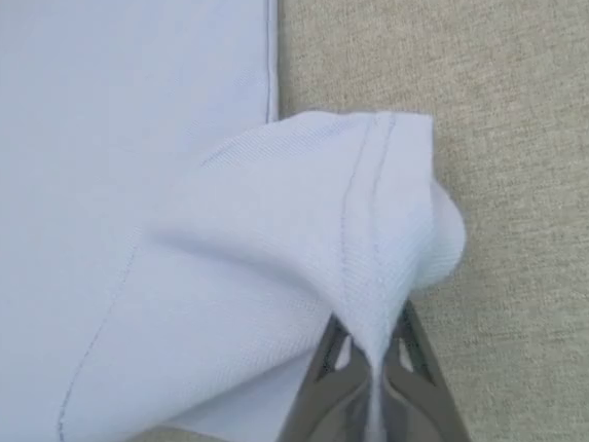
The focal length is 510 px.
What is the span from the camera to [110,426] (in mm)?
209

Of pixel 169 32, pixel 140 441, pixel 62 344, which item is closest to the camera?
pixel 140 441

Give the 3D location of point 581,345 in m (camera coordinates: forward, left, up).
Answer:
(0.146, -0.089, -0.039)

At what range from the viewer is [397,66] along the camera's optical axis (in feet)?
0.66

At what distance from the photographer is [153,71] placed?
0.28 m

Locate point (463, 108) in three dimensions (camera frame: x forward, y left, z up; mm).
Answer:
(183, -62, 42)

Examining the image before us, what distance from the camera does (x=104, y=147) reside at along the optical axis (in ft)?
0.92

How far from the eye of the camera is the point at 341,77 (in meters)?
0.21

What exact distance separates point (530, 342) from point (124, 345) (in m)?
0.16

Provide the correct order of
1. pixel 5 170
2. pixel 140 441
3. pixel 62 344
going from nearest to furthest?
pixel 140 441
pixel 62 344
pixel 5 170

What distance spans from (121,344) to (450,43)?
181 millimetres

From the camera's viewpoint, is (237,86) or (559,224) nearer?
(559,224)

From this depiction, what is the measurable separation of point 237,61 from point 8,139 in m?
0.18

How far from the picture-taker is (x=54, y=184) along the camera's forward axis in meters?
0.30

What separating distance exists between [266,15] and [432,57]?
0.288 ft

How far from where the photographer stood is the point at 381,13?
0.21m

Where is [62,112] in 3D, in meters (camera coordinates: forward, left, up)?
(0.313, 0.133, 0.062)

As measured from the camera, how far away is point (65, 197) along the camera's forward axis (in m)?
0.29

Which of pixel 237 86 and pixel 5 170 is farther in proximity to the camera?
pixel 5 170

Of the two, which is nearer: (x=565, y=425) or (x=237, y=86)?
(x=565, y=425)

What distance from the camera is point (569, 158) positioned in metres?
0.16

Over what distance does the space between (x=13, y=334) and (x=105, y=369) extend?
0.276 ft

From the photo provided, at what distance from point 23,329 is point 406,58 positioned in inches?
9.06
